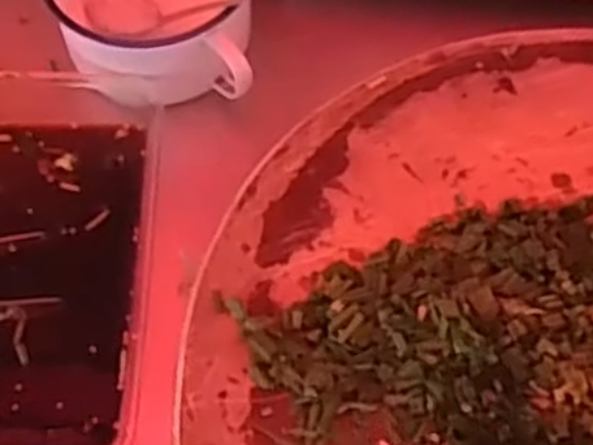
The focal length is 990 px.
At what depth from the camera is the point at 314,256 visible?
1.884ft

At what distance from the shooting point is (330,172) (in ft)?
1.963

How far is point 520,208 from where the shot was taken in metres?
0.580

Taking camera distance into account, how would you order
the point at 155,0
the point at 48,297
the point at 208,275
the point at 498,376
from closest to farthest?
the point at 498,376
the point at 208,275
the point at 48,297
the point at 155,0

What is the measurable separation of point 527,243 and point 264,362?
156 mm

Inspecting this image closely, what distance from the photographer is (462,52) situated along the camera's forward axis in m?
0.639

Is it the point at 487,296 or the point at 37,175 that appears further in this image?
the point at 37,175

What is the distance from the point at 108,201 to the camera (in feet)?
2.182

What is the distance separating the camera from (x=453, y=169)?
599 millimetres

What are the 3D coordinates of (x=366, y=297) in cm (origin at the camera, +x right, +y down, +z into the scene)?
(3.8, 4.0, 53.7)

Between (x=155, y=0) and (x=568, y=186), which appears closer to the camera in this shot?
(x=568, y=186)

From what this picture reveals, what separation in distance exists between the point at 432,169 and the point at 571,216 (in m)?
0.085

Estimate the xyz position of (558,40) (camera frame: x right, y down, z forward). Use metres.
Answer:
(0.168, -0.116, 0.636)

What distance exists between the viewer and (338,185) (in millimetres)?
595

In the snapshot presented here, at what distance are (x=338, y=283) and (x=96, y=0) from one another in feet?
1.062

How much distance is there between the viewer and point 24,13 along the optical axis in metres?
0.748

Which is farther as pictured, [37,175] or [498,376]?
[37,175]

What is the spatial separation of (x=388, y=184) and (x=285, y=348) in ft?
0.404

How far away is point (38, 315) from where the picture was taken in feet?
2.047

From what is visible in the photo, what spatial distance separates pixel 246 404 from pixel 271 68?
12.61 inches

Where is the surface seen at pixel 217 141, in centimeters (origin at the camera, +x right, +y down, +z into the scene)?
(-5.7, -5.9, 71.0)

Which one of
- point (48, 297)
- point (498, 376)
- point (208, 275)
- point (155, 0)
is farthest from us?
point (155, 0)

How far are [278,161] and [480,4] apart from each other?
28.2 centimetres
